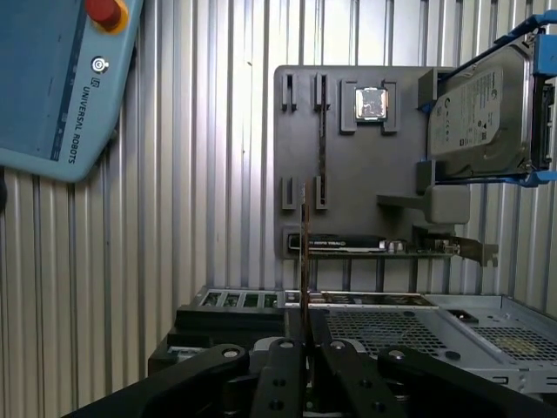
How far does the camera sit from the surface at (38, 286) (m)?

It's 0.398 meters away.

Depth estimate for the surface at (64, 312), please. [m]

Maybe 0.395 meters.

distance from the surface at (467, 57) to the surface at (527, 131) (m)?

Looks like 0.190 meters.

Estimate the camera's range to the surface at (490, 218). [m]

I'd say 0.400 meters.

Give me the depth of the surface at (527, 131). [m]

The camera is 0.239 meters from the surface at (527, 131).

What's the camera's distance to the surface at (467, 57) (m)?

0.383 meters, roughly.

From the camera, how far is the surface at (202, 229) (m)?

About 0.391 meters.

